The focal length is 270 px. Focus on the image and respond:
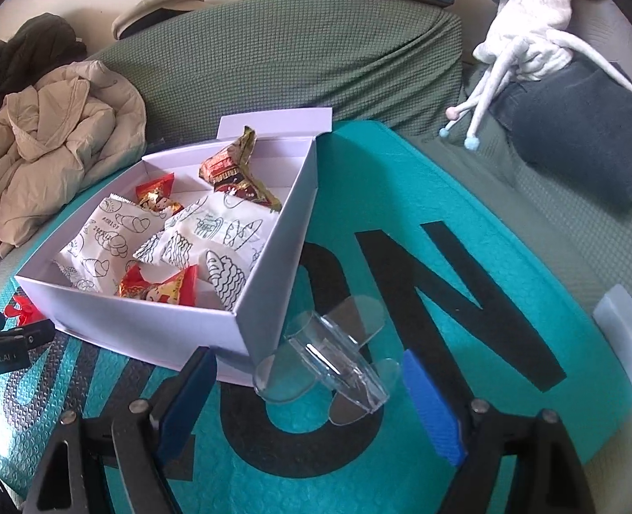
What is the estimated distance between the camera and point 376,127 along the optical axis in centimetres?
45.9

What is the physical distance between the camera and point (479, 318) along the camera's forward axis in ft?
0.48

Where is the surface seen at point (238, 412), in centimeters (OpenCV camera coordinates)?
(-3.8, 7.6, 11.6)

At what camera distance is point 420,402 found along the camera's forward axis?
0.261ft

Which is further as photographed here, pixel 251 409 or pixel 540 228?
pixel 540 228

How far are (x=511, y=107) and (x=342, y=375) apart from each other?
0.39m

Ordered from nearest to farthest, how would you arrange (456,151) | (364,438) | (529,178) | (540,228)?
(364,438) < (540,228) < (529,178) < (456,151)

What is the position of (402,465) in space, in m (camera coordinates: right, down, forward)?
(0.038, 0.088, 0.088)

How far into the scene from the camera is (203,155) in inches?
10.91

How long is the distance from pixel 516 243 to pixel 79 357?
0.36 m

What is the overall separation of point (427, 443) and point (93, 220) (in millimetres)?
276

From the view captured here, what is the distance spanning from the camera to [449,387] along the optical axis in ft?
0.24

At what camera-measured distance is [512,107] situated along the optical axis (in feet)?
0.84

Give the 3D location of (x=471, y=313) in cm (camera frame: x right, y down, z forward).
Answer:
(9.8, 3.4, 15.0)

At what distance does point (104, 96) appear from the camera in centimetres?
40.2

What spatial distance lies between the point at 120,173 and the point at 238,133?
0.25m

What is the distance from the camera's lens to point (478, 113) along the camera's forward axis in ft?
0.89

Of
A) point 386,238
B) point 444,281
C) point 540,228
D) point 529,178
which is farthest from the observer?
point 529,178

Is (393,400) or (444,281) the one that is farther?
(444,281)

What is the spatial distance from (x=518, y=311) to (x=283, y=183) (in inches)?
9.85

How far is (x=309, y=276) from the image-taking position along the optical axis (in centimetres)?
19.0

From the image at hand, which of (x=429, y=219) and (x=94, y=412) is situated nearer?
(x=94, y=412)

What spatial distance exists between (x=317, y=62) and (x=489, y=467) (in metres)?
0.60
